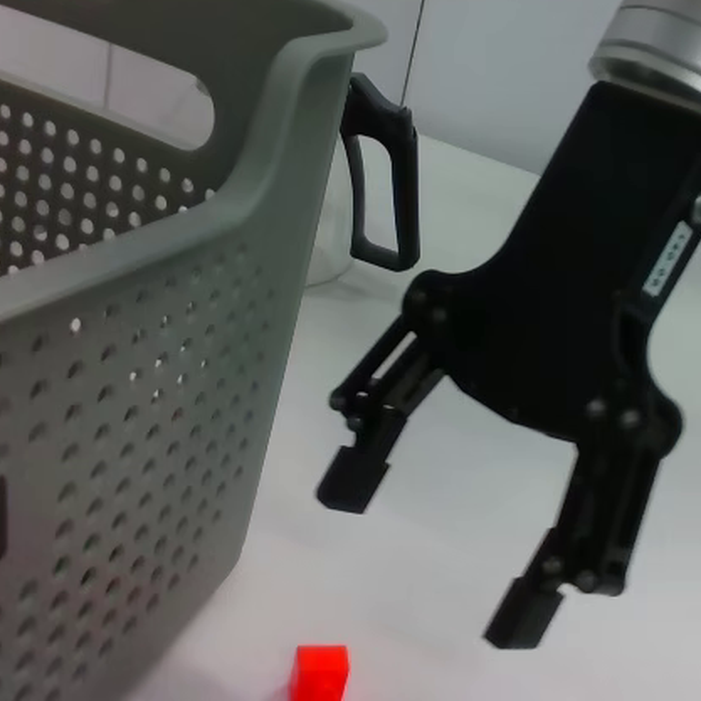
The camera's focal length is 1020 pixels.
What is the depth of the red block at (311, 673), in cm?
30.4
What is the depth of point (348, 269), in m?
0.618
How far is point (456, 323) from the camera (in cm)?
28.6
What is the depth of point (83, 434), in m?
0.223
